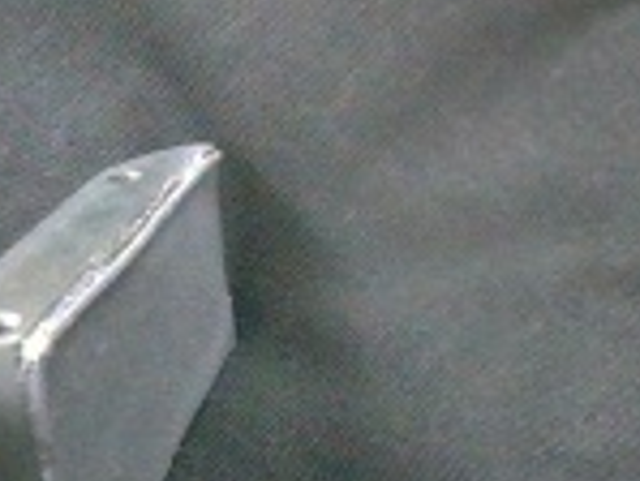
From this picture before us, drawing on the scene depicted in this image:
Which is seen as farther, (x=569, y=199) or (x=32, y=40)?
(x=32, y=40)

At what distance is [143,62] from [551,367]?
0.221 feet

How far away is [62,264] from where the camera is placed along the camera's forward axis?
0.263ft

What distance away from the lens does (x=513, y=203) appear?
0.375 feet

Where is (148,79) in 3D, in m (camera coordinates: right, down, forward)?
(-0.022, -0.022, 0.128)

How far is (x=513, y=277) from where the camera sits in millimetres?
110

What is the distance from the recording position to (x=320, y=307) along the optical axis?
0.111 m

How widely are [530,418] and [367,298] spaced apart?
0.023 m

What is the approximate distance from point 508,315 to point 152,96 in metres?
0.056

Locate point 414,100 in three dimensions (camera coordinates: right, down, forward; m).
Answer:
(0.012, -0.018, 0.119)

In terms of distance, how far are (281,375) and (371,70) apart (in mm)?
40

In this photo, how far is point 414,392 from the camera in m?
0.100

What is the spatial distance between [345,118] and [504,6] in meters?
0.026

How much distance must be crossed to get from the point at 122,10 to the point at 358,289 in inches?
2.07

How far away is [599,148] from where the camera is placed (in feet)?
0.380

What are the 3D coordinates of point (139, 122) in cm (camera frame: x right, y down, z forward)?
(-2.3, -1.6, 12.7)

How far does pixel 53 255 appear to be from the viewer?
0.269 feet

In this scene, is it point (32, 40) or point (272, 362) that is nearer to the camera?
point (272, 362)

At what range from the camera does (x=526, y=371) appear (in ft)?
0.331

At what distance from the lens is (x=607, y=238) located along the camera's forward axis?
11.0 cm
